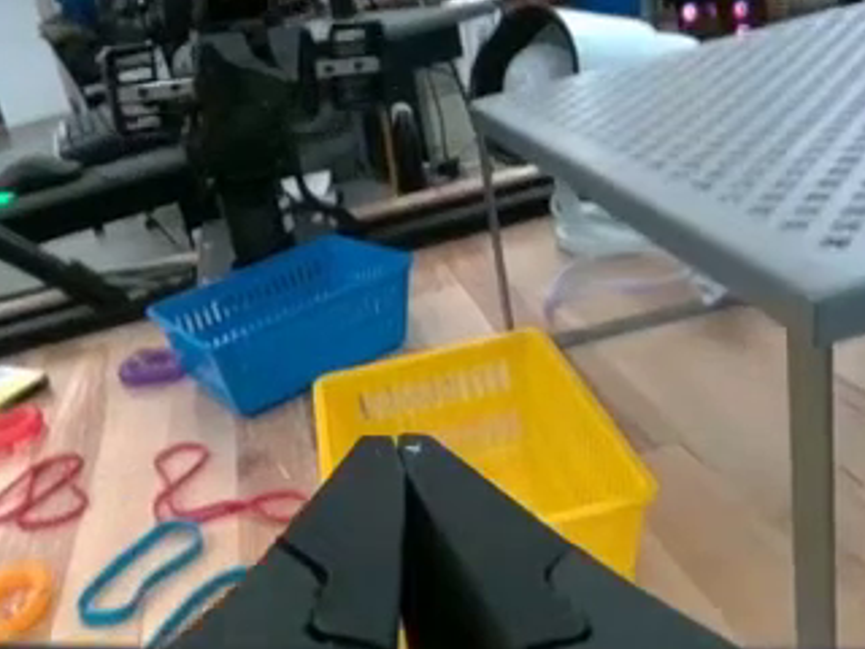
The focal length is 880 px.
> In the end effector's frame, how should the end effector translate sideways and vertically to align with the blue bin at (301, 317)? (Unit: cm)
1.7 centimeters left and 13.0 centimeters down
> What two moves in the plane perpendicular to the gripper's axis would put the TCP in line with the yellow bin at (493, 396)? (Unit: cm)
7.5 centimeters right and 12.2 centimeters down
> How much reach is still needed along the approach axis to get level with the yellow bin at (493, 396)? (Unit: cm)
about 27.9 centimeters
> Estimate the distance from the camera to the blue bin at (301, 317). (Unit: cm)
about 53.5 centimeters
